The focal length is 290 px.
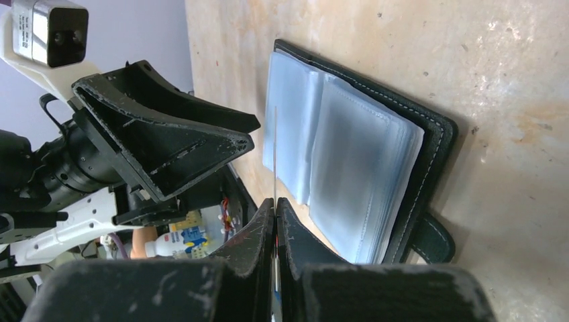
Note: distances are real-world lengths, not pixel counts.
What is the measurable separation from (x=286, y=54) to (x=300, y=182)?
8.7 centimetres

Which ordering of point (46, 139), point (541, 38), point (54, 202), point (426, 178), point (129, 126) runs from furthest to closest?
point (46, 139) > point (54, 202) > point (129, 126) > point (426, 178) > point (541, 38)

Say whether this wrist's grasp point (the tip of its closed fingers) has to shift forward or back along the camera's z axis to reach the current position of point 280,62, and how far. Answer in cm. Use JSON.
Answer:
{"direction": "forward", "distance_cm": 4.8}

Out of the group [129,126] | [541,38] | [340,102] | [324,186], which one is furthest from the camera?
[129,126]

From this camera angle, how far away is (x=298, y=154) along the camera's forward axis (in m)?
0.198

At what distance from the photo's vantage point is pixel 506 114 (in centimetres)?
8.8

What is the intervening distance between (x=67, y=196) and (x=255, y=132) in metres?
0.181

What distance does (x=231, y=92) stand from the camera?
0.363m

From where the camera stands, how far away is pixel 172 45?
0.600m

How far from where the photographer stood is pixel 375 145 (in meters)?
0.126

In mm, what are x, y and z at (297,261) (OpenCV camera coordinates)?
(3, 24, 72)

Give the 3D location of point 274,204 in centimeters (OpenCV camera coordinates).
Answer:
(-0.5, 1.9, 13.2)

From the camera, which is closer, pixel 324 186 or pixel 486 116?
pixel 486 116

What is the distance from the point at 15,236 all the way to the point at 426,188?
0.353 metres

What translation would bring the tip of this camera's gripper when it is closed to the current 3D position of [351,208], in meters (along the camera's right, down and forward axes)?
(0.038, 0.003, 0.001)

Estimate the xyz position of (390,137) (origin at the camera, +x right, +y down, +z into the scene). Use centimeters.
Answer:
(4.3, -1.0, 11.6)

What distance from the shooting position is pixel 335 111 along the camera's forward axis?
0.149 m

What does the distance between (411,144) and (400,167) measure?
11 mm

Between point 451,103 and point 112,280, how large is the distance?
4.42 inches

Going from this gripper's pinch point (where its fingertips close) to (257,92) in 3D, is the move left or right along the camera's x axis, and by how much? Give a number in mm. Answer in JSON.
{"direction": "left", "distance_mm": 22}

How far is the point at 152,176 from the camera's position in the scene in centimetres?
21.4

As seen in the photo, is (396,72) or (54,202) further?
(54,202)

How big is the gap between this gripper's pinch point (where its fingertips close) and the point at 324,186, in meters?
0.038

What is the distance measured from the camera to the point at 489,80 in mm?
91

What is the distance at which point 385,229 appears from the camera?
5.23 inches

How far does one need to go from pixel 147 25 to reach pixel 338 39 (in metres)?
0.544

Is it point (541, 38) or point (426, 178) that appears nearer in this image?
point (541, 38)
